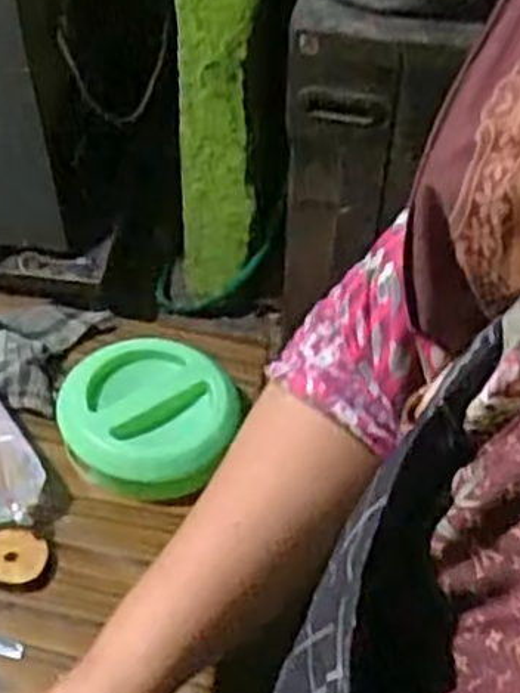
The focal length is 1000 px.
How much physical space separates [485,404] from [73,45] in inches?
50.99

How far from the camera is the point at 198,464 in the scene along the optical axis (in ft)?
2.74

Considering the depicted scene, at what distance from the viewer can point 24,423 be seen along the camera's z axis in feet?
2.82

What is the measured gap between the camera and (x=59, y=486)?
0.82m

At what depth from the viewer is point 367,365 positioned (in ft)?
1.49

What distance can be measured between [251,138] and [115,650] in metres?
1.08

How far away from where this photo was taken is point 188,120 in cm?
142.4

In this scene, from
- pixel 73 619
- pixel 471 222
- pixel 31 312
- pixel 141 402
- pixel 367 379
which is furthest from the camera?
pixel 31 312

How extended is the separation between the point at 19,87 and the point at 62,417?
0.78m

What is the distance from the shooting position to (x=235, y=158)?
4.801ft

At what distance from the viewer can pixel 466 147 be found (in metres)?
0.29

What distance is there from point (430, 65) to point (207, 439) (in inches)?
23.13

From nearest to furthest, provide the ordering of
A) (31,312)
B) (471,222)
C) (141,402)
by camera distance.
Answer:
(471,222) < (141,402) < (31,312)

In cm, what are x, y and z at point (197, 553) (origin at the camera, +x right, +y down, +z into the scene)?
(-3.0, 9.9, 46.8)

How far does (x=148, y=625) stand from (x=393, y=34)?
0.92m

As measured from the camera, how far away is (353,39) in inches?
47.90

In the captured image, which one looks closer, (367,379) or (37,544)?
(367,379)

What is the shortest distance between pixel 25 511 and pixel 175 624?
362 mm

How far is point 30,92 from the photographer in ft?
4.88

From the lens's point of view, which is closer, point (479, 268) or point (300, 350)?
point (479, 268)

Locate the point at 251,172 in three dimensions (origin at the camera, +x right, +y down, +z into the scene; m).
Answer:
(-0.012, -0.250, 1.503)

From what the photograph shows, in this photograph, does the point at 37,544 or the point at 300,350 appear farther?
the point at 37,544

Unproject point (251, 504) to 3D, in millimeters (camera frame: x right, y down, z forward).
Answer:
(-4, 75, 467)
